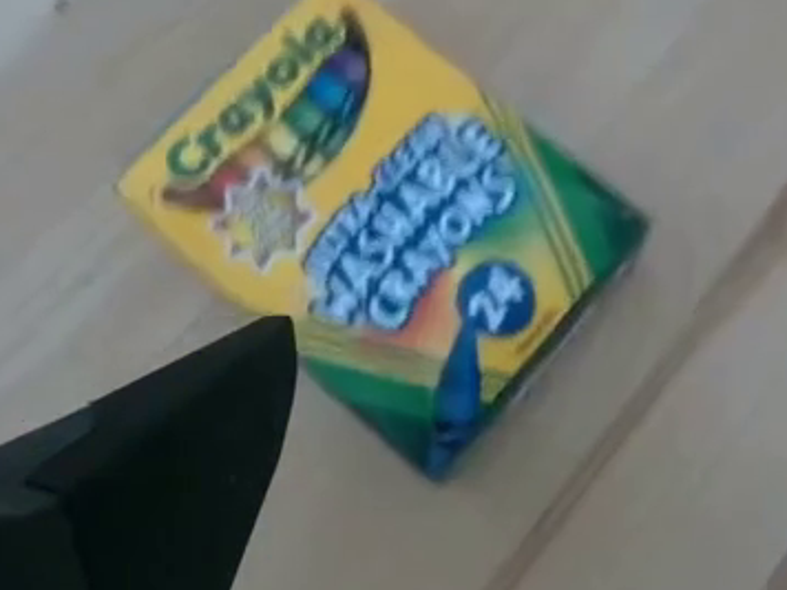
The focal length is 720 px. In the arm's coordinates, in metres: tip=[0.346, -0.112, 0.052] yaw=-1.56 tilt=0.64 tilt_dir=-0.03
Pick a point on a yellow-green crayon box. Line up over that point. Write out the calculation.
Yellow-green crayon box: at (348, 186)
Going straight down, the gripper lands at: (535, 370)
Error right in the picture ~ -0.040 m
Error up in the picture ~ 0.039 m
Picture right, in the arm's axes = (cos(yaw), sin(yaw)) = (cos(-1.56), sin(-1.56)) = (0.011, -1.000)
Picture up, in the arm's axes = (-sin(yaw), cos(yaw)) = (1.000, 0.011)
Move = error right * picture right + error up * picture up = -0.040 * (0.011, -1.000) + 0.039 * (1.000, 0.011) = (0.039, 0.040) m
Target = tip + move = (0.346, -0.112) + (0.039, 0.040) = (0.385, -0.072) m
Distance to move = sqrt(0.039**2 + 0.040**2) = 0.056 m
Lined up already (within 0.02 m)? 0.056 >= 0.02, so no
